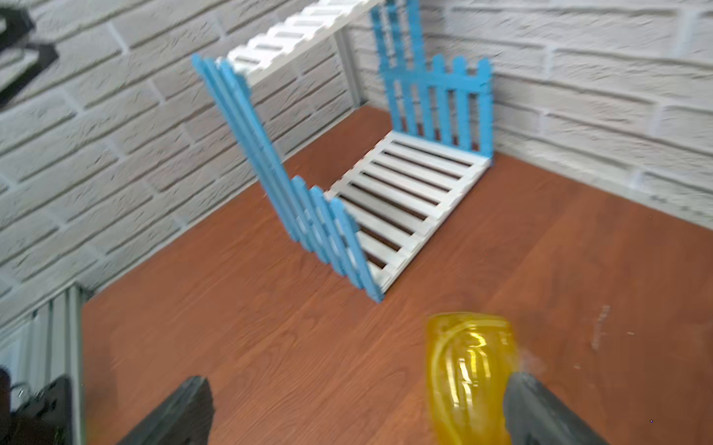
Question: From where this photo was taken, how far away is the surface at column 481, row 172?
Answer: 55.4 cm

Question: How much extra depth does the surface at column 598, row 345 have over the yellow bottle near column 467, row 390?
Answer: 5.9 cm

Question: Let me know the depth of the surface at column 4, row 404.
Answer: 39.1 cm

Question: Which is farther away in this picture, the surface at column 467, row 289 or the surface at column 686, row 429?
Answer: the surface at column 467, row 289

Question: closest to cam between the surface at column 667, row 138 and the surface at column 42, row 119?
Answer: the surface at column 667, row 138

